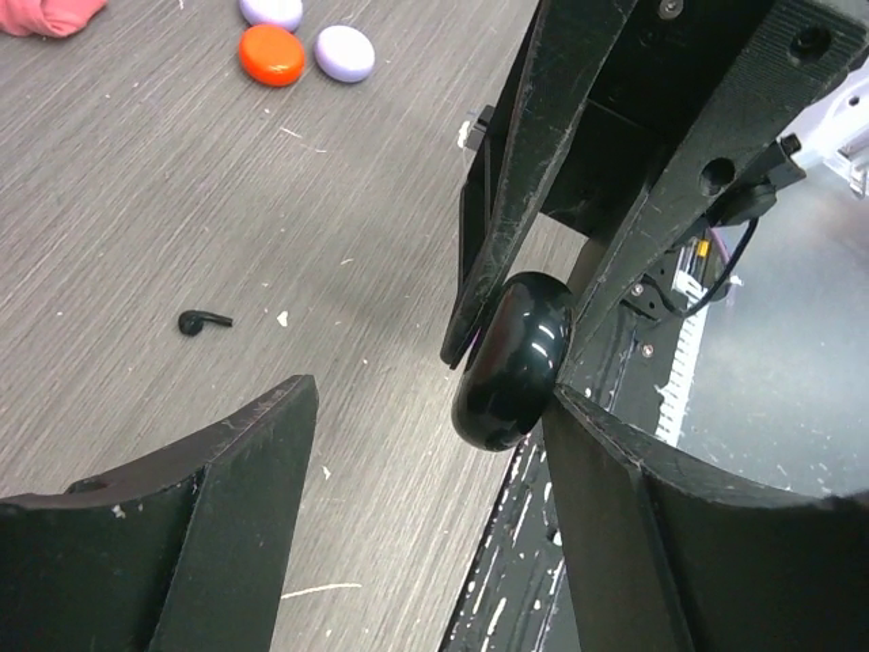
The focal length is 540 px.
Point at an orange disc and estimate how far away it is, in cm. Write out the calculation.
Pixel: (269, 50)
Edge pixels: (239, 55), (304, 55)
Apparent size = 304 − 239 = 65 px
Physical size ≈ 4.9 cm
Distance from the camera = focal length × physical size / apparent size = 540 × 4.9 / 65 = 40.7 cm
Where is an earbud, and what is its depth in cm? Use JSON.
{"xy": [192, 319], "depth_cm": 33.3}
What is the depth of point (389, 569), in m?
0.335
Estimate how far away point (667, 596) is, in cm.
7.1
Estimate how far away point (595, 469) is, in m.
0.100
